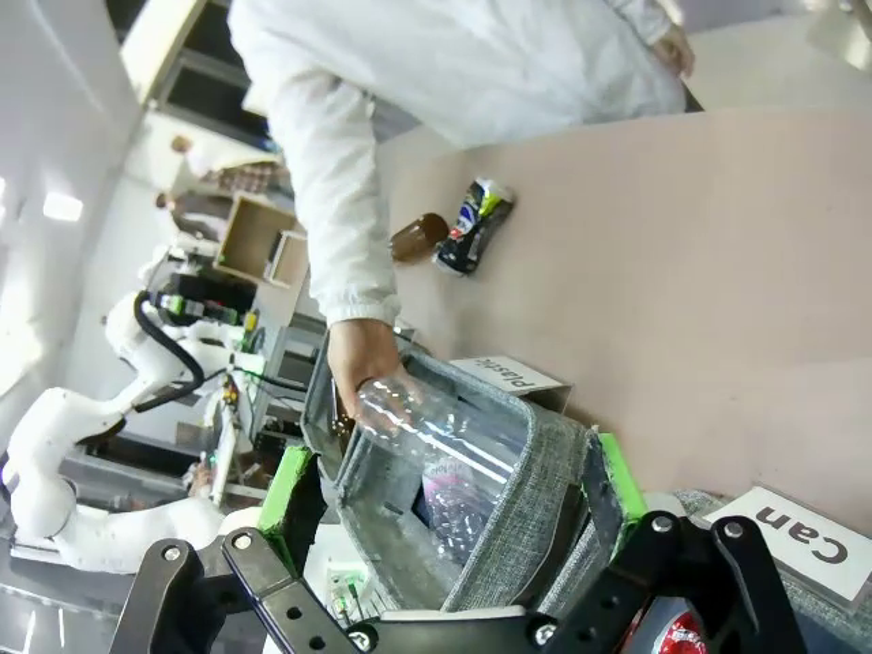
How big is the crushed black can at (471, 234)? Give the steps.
Physical size ≈ 13.2 cm
Edge pixels: (452, 271), (498, 184)
Apparent size = sqrt((498 - 452)^2 + (271 - 184)^2) = 98 px
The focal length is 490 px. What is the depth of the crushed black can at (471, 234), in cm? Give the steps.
Distance = focal length * physical size / apparent size = 490 * 13.2 / 98 = 66.0 cm
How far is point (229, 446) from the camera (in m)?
2.368
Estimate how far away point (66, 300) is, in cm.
405.5
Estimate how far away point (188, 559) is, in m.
0.087
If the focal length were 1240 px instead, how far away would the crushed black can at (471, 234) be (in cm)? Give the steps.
Distance = focal length * physical size / apparent size = 1240 * 13.2 / 98 = 167.0 cm
